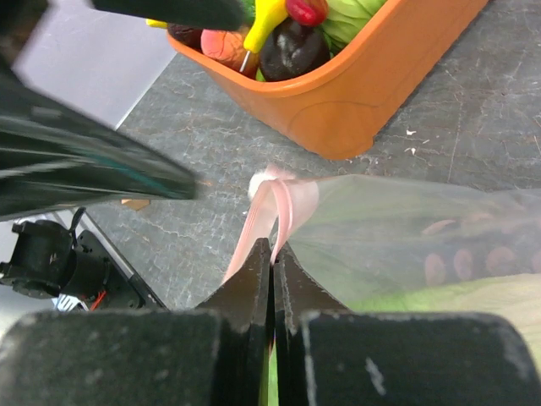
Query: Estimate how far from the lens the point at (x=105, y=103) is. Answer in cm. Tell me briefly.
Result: It's roughly 75 centimeters from the lens.
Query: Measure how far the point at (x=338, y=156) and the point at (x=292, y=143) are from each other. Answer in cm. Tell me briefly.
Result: roughly 8 centimeters
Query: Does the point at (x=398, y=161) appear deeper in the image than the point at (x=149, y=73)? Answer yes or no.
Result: No
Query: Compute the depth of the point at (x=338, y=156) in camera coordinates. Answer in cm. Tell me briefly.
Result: About 44 centimeters from the camera.
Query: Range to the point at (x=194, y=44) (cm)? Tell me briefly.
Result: Depth: 39 centimeters.
